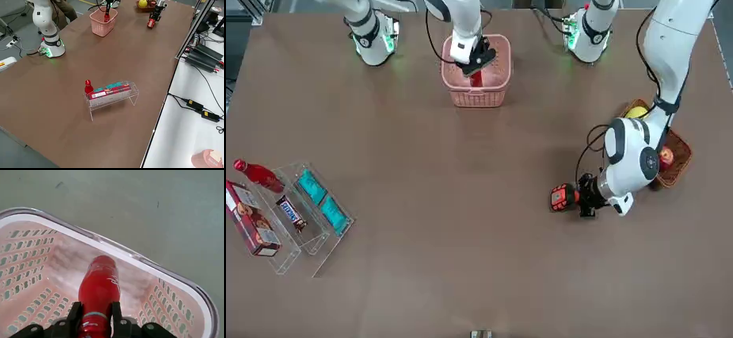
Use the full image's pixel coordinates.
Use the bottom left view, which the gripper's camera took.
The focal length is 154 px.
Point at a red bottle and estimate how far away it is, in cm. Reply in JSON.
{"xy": [98, 289], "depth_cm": 15.6}
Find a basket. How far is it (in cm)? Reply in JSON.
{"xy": [15, 257], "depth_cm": 23.1}
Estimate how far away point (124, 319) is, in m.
0.110
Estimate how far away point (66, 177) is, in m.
0.306
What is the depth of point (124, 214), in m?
0.314
